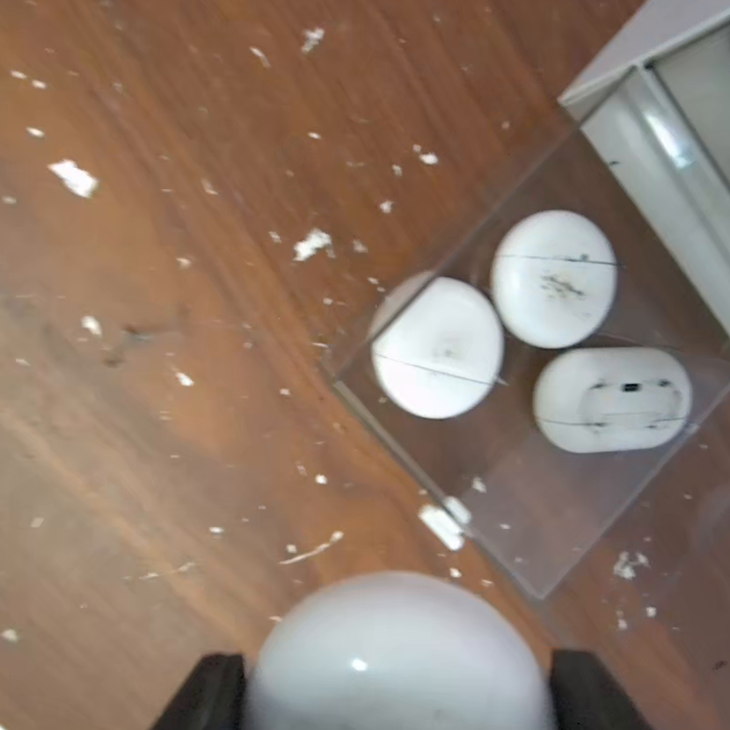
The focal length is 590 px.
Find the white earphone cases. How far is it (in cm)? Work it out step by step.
Location: (554, 278)
Edges: (528, 218), (582, 341)
Apparent span = sqrt((582 - 528)^2 + (341 - 218)^2) = 134 px
Physical span ≈ 5.2 cm
Depth = focal length * physical span / apparent span = 590 * 5.2 / 134 = 22.9 cm
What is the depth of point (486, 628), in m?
0.088
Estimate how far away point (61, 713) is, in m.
0.224
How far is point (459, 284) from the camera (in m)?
0.229
